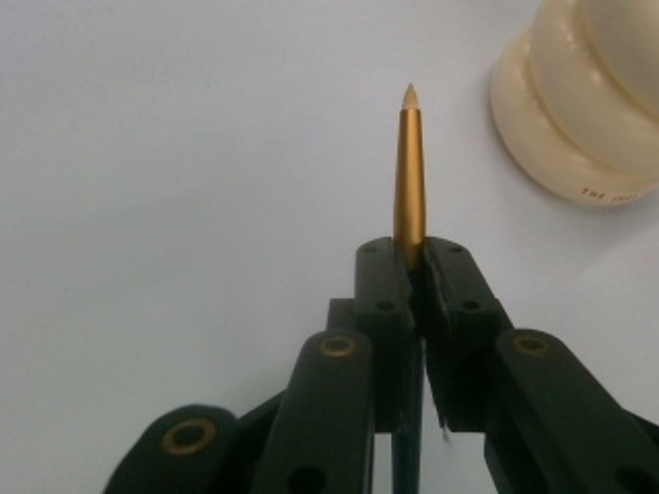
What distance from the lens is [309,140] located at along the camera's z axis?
195 mm

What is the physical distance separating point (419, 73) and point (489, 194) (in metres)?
0.070

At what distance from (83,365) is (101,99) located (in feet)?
0.332

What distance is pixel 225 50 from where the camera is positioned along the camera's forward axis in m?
0.200

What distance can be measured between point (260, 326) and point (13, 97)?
0.125m

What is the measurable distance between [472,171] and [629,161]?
0.065 meters

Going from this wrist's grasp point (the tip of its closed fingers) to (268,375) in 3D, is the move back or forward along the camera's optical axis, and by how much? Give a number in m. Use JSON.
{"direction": "forward", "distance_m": 0.052}

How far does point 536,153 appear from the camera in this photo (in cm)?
19.7

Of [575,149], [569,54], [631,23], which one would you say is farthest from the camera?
[575,149]

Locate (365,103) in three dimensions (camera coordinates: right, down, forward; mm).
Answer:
(17, -66, 207)

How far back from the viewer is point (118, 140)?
0.179 meters

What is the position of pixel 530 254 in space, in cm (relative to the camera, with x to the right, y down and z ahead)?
(9.4, 0.3, 20.1)

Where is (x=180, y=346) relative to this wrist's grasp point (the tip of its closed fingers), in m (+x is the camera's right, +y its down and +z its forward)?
(-0.071, 0.027, 0.049)

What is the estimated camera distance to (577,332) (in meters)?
0.194

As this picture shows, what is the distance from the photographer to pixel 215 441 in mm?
55

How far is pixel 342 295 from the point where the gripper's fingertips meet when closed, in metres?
0.068

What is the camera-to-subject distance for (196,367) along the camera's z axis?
0.527 feet

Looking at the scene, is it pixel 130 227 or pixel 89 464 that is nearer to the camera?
pixel 89 464

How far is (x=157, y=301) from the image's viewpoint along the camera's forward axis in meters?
0.165

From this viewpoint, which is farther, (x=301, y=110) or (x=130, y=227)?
(x=301, y=110)

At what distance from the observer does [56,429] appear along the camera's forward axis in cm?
14.8

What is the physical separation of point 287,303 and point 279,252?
21mm

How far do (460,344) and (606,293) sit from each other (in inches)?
6.74

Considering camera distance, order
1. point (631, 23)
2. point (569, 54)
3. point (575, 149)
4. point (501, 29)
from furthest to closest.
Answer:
point (501, 29)
point (575, 149)
point (569, 54)
point (631, 23)

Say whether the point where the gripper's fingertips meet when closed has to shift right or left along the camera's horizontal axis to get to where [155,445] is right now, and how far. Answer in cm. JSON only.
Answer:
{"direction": "left", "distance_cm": 4.0}

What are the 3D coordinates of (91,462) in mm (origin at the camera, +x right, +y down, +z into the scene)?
(-75, 68, 147)

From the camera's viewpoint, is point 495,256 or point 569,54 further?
point 495,256
